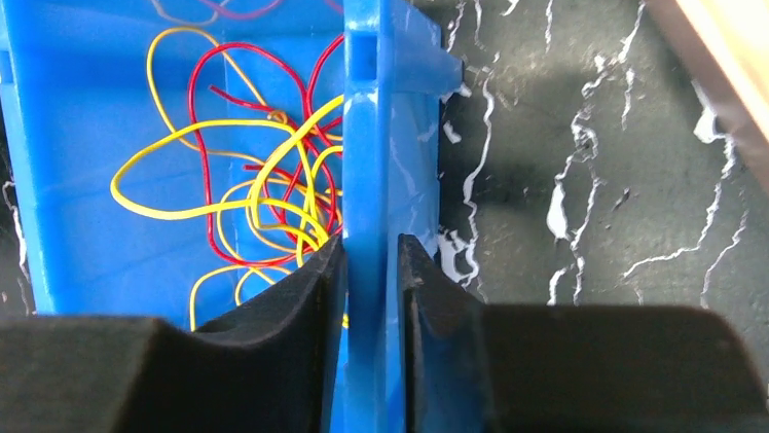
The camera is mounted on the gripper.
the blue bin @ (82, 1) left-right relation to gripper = left
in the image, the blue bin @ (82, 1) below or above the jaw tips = above
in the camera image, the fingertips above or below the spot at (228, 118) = below
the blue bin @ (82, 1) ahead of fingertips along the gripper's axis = 3.0 inches
